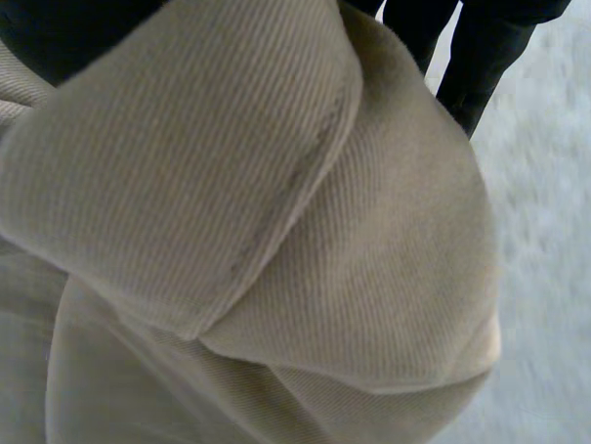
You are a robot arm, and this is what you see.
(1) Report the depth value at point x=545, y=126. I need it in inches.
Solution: 22.0 inches.
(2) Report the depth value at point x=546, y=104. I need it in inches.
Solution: 22.2 inches.
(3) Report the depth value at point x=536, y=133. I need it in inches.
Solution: 21.9 inches.
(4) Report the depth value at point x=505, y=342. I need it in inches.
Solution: 19.6 inches.
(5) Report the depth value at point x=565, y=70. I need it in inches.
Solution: 22.7 inches.
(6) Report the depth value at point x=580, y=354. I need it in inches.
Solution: 19.5 inches.
